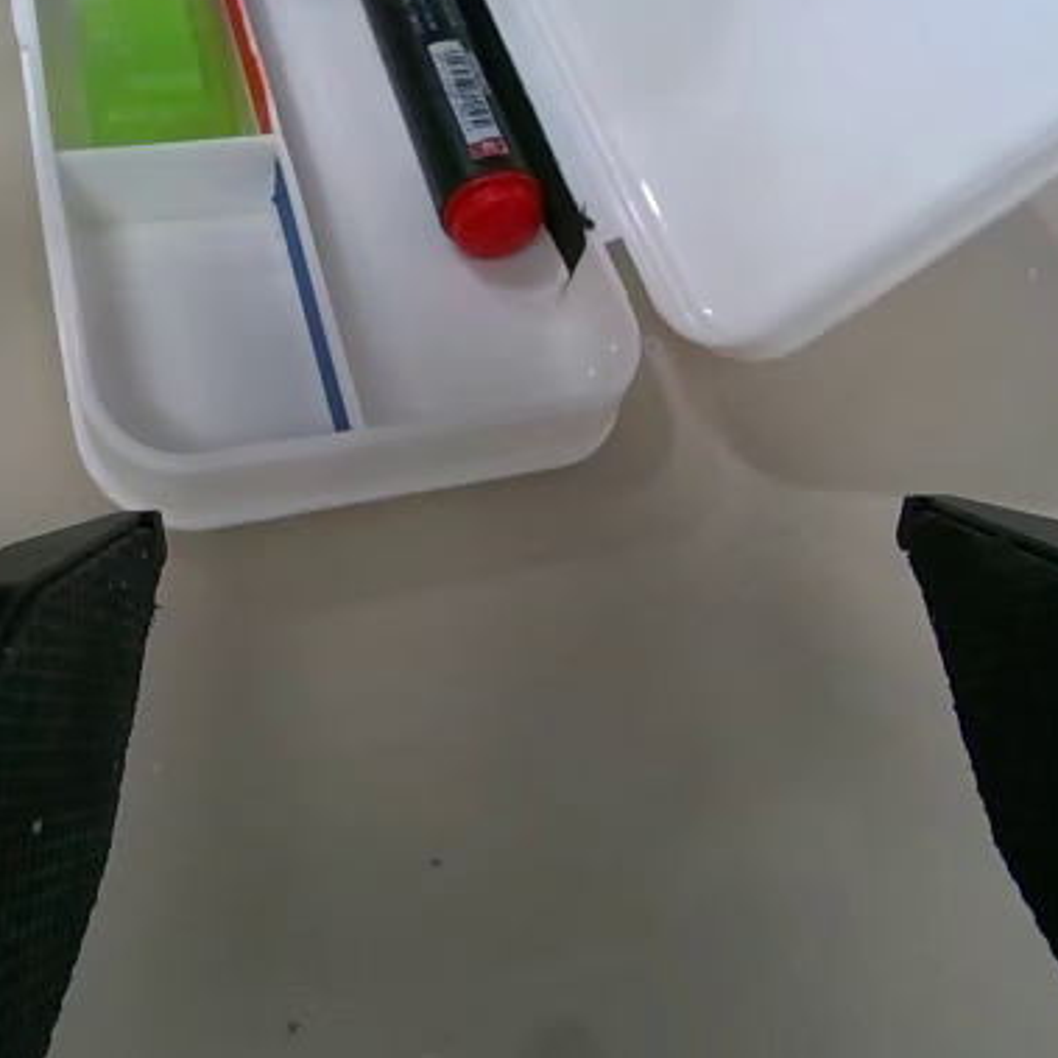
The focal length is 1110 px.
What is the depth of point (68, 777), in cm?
7.7
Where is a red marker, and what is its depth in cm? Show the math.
Location: (481, 182)
Endpoints: (381, 44), (462, 15)
Span in the image = √((462 - 381)² + (44 - 15)²) = 86 px
Real span ≈ 1.5 cm
Distance from the camera = focal length × real span / span in the image = 1110 × 1.5 / 86 = 19.4 cm
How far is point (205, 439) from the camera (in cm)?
16.5
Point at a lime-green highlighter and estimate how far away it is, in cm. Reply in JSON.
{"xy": [160, 71], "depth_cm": 18.3}
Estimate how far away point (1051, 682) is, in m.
0.078
